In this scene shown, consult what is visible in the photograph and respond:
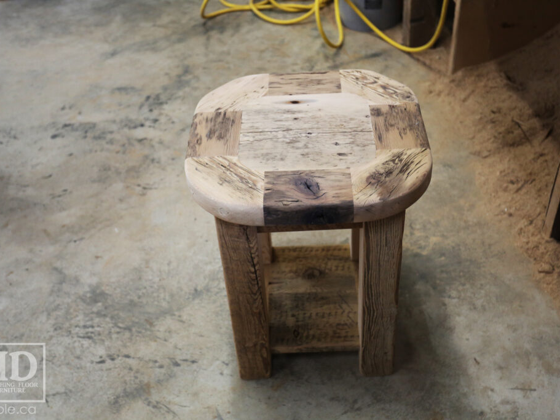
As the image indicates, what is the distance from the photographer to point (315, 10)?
3.07 m

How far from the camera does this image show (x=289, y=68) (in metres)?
2.82

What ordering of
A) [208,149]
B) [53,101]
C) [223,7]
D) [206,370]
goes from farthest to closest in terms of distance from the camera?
[223,7]
[53,101]
[206,370]
[208,149]

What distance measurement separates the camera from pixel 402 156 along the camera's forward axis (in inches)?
48.8

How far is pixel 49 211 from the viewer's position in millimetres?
2121

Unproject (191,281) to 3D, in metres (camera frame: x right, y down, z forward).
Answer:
(-0.28, 0.23, 1.83)

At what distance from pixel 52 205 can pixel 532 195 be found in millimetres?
1722

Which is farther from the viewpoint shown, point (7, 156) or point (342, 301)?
point (7, 156)

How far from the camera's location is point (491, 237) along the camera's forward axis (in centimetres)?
189

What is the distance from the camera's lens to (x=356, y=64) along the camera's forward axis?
2810mm

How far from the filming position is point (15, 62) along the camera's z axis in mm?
3066

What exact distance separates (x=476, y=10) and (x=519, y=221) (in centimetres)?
98

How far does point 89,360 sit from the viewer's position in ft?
5.28

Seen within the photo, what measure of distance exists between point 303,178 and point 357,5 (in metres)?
2.11

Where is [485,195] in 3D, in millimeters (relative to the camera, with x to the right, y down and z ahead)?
(727, -50, 2045)

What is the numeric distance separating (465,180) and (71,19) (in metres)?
2.57

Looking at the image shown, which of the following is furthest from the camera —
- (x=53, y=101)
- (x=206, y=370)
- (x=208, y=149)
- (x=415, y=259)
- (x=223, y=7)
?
(x=223, y=7)

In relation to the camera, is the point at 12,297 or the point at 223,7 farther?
the point at 223,7

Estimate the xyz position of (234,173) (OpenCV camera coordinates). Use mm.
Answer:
(-96, -76, 1222)

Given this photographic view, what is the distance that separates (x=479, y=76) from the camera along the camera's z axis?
2.52m

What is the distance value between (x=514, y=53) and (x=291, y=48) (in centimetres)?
107

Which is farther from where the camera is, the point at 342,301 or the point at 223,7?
the point at 223,7

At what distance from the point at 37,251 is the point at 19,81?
4.29 feet
